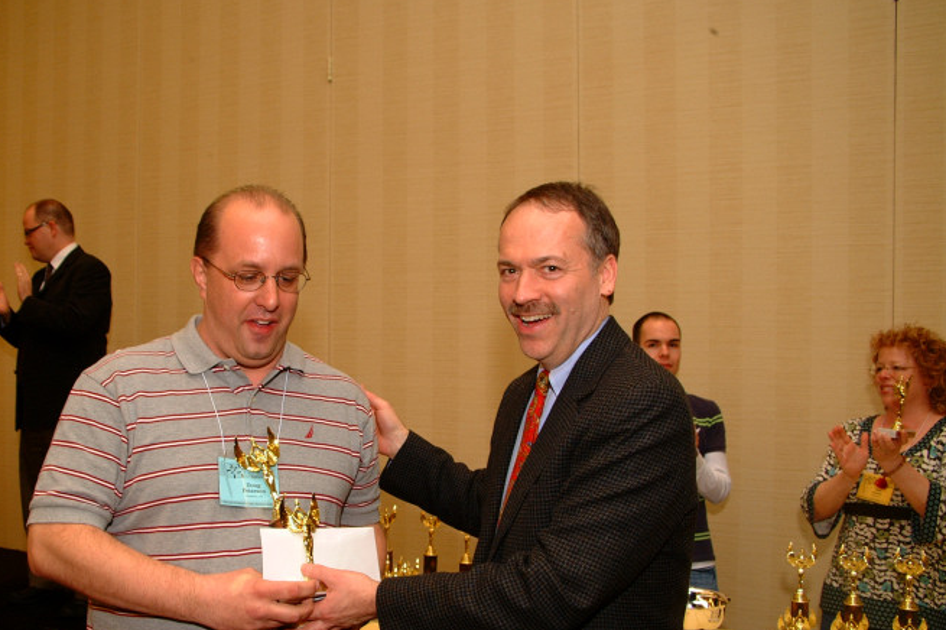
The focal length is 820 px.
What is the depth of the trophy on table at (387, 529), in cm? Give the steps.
Edges: (389, 505), (386, 577)
Real span ~ 25.8 cm
Span in pixels = sqrt((389 - 386)**2 + (577 - 505)**2) = 72 px
Distance = focal length * real span / span in pixels = 820 * 25.8 / 72 = 293.8 cm
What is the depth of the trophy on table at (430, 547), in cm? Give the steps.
Edges: (429, 514), (431, 573)
Real span ~ 20.7 cm
Span in pixels = sqrt((431 - 429)**2 + (573 - 514)**2) = 59 px
Distance = focal length * real span / span in pixels = 820 * 20.7 / 59 = 287.7 cm
